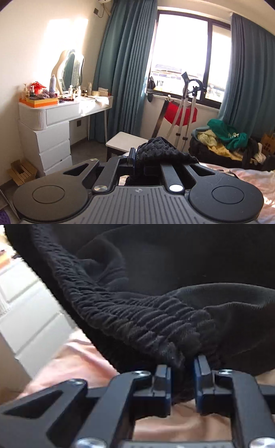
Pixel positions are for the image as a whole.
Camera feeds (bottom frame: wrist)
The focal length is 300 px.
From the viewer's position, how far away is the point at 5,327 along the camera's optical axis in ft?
4.013

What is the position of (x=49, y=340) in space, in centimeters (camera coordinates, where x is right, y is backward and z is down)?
(-42.7, -141.4, 3.2)

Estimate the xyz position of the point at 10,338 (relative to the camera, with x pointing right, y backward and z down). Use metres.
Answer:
(-0.560, -1.245, 0.028)

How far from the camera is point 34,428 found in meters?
0.071

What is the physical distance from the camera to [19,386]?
4.701 ft

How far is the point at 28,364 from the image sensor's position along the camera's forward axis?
4.292 feet

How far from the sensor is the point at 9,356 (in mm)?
1289

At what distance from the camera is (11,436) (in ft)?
0.221

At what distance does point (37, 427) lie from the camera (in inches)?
2.81

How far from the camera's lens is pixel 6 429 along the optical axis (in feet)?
0.228
